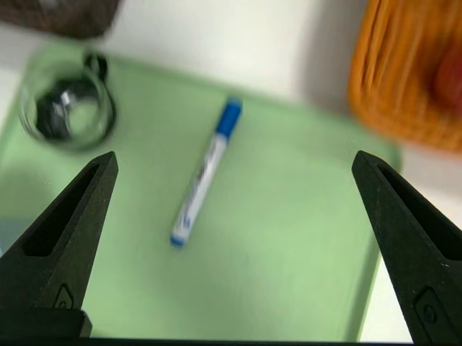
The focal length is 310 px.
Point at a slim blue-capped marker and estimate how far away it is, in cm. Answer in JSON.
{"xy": [204, 173], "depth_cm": 29.6}
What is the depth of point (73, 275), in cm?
8.6
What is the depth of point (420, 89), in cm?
30.1
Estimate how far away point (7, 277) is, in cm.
7.1
